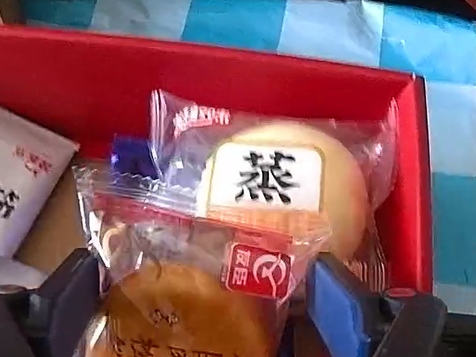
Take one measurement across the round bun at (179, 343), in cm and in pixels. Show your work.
Real size ≈ 4.1 cm
Opposite edges: (98, 336), (272, 351)
Size in the image = √((272 − 98)² + (351 − 336)²) = 175 px
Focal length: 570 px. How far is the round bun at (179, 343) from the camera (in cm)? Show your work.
Distance = focal length × real size ÷ size in the image = 570 × 4.1 ÷ 175 = 13.4 cm
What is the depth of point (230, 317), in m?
0.13
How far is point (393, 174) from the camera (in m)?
0.18
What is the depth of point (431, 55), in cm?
27.8
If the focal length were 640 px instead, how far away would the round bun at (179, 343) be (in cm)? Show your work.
Distance = focal length × real size ÷ size in the image = 640 × 4.1 ÷ 175 = 15.0 cm
